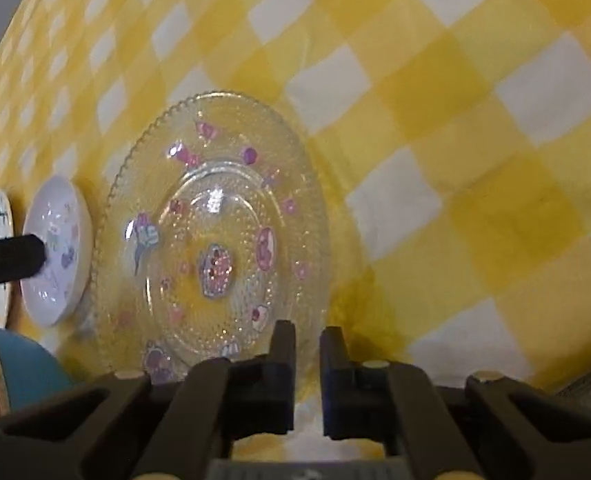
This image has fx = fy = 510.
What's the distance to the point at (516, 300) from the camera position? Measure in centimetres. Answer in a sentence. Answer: The estimated depth of the point at (516, 300) from the camera is 12.9 centimetres.
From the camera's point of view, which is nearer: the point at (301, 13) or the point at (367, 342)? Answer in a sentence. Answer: Between the point at (301, 13) and the point at (367, 342), the one that comes first in depth is the point at (367, 342).
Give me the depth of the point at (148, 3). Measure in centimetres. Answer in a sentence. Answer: The point at (148, 3) has a depth from the camera of 27.4 centimetres.
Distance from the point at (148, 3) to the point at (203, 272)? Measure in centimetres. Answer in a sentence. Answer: Taking depth into account, the point at (203, 272) and the point at (148, 3) are 17.8 centimetres apart.
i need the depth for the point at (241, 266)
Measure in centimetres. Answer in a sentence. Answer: The camera sees the point at (241, 266) at a depth of 18.7 centimetres.
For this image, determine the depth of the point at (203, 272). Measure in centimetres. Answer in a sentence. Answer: The point at (203, 272) has a depth from the camera of 19.5 centimetres.
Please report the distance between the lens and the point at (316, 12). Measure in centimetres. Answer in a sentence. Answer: The depth at the point at (316, 12) is 18.6 centimetres.
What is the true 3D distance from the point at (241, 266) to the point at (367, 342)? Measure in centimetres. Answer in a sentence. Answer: A string stretched from the point at (241, 266) to the point at (367, 342) would measure 5.5 centimetres.
